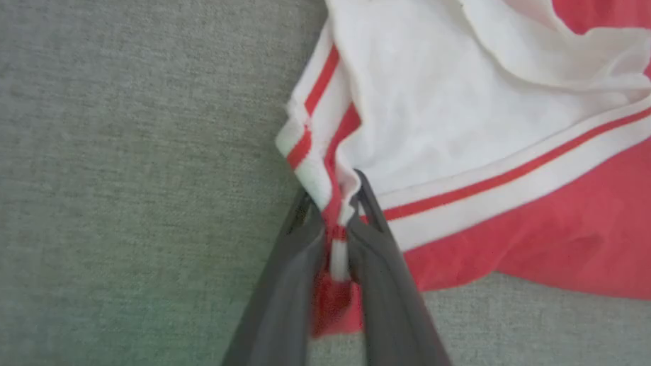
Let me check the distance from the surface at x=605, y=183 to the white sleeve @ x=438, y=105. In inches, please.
3.3 inches
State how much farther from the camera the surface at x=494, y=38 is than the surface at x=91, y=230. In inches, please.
1.1 inches
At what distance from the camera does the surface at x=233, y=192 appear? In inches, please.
4.2 inches
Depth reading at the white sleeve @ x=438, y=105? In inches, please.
4.5 inches
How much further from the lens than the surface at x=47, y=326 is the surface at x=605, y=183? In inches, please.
1.9 inches
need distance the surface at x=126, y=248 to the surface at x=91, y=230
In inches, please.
0.4 inches
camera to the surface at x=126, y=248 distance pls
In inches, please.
3.9 inches
